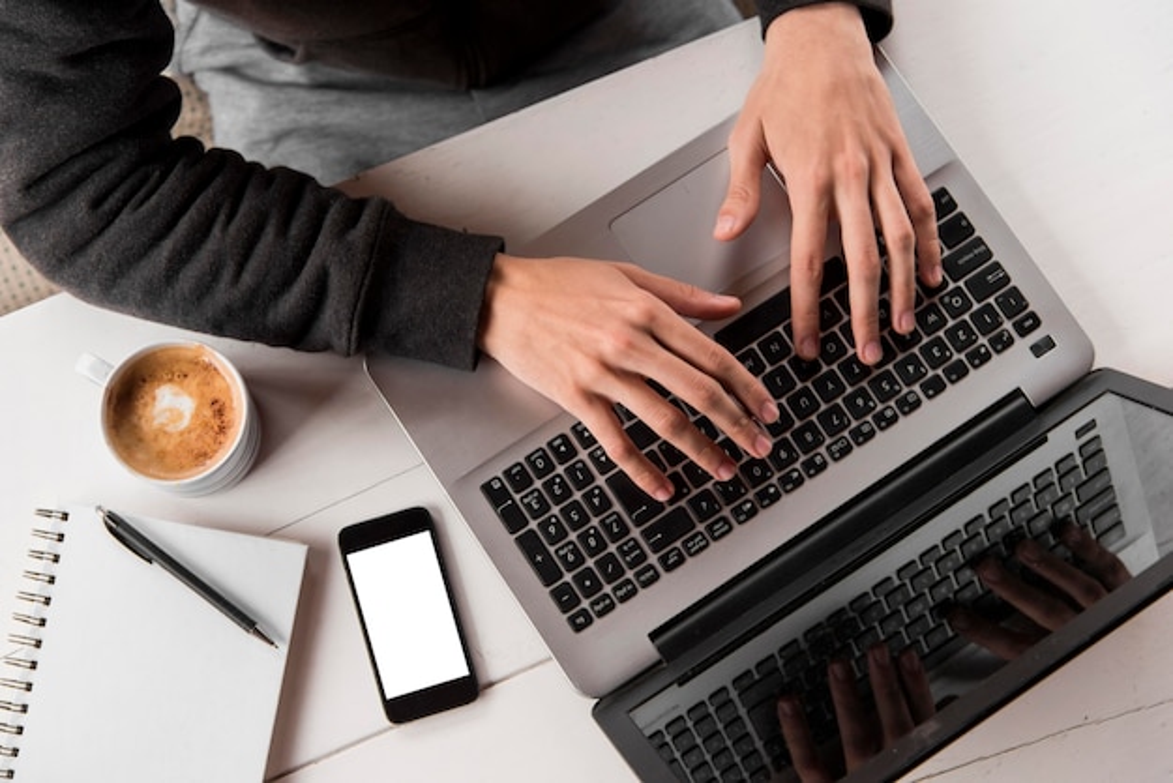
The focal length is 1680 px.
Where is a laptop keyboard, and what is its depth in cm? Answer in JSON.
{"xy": [808, 437], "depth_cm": 100.2}
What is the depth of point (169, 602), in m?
1.023
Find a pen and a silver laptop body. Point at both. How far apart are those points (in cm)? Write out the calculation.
Pen: pixel (177, 572), depth ≈ 101.4 cm
Silver laptop body: pixel (705, 557), depth ≈ 99.0 cm
Gap across the image ≈ 31.7 cm
Depth gap = 101.4 - 99.0 = 2.4 cm
Distance = √(gap across the image² + depth gap²) = √(31.7² + 2.4²) = 31.8 cm
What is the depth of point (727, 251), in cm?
104.1
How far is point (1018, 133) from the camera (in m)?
1.090
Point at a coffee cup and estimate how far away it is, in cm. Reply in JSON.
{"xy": [177, 416], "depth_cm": 102.3}
